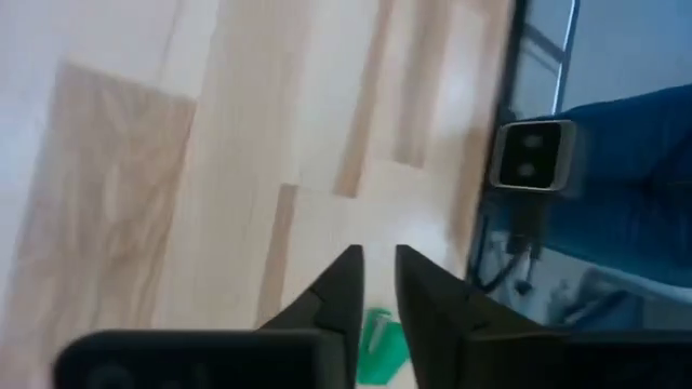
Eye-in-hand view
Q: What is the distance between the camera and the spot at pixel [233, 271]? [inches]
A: Depth: 6.0 in.
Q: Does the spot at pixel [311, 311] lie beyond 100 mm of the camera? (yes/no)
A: no
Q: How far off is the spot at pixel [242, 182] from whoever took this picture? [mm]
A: Roughly 150 mm from the viewpoint.
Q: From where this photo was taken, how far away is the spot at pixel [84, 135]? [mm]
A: That's 119 mm.
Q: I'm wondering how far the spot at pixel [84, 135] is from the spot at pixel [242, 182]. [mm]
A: Best guess: 57 mm.
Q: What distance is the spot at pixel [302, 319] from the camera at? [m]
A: That's 0.062 m.
